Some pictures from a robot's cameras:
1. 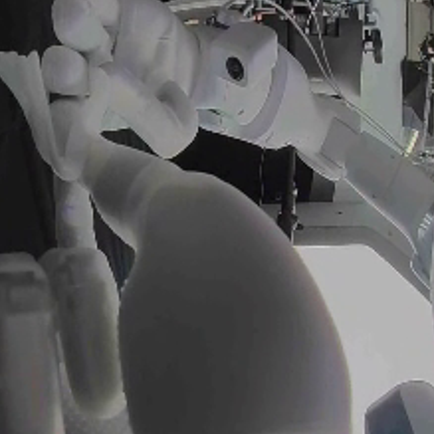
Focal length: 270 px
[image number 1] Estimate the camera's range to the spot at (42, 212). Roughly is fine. Around 818 millimeters.
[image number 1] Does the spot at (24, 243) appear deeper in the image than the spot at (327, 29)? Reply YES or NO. NO.
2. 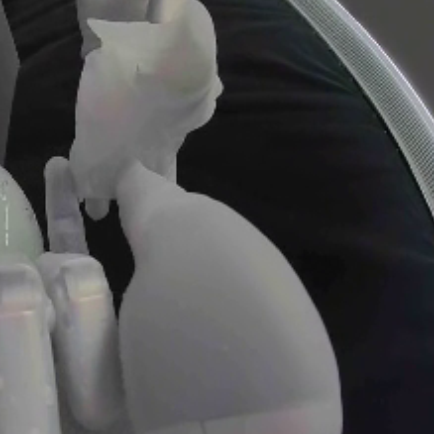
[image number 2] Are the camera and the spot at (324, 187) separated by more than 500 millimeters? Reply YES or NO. YES.
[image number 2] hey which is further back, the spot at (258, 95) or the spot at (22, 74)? The spot at (258, 95) is further.
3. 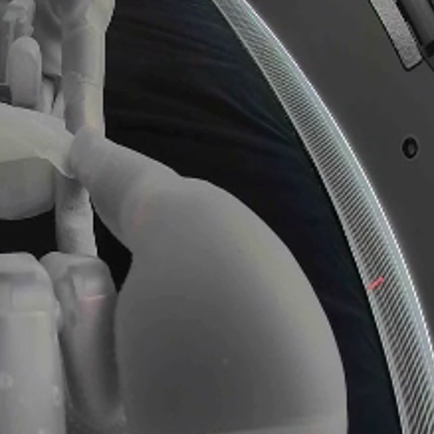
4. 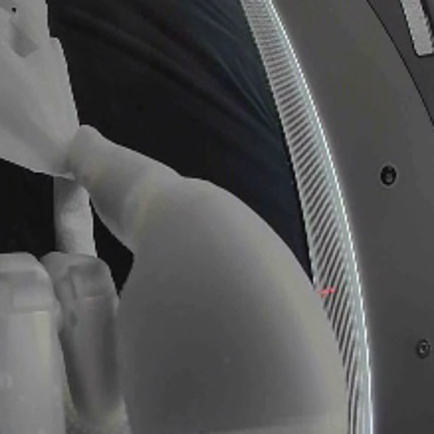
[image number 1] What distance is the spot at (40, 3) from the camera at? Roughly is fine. Its depth is about 702 millimeters.
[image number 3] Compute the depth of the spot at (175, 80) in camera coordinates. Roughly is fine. Depth: 1229 millimeters.
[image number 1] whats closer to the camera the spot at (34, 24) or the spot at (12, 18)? It's the spot at (12, 18).
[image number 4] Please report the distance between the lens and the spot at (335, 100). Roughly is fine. 1441 millimeters or so.
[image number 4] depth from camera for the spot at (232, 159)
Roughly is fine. 1142 millimeters, roughly.
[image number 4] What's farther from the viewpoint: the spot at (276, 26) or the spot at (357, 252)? The farther one is the spot at (276, 26).
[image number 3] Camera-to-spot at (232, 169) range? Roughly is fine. It's about 1152 millimeters away.
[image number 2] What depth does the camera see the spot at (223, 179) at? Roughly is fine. Depth: 906 millimeters.
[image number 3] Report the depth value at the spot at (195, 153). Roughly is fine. The camera is 1059 millimeters from the spot at (195, 153).
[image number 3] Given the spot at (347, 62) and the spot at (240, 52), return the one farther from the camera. That would be the spot at (240, 52).
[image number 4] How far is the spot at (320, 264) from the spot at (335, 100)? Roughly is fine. That's roughly 719 millimeters.
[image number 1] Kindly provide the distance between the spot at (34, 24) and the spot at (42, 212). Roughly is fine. Straight line: 565 millimeters.
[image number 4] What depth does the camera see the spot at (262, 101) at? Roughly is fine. 1576 millimeters or so.
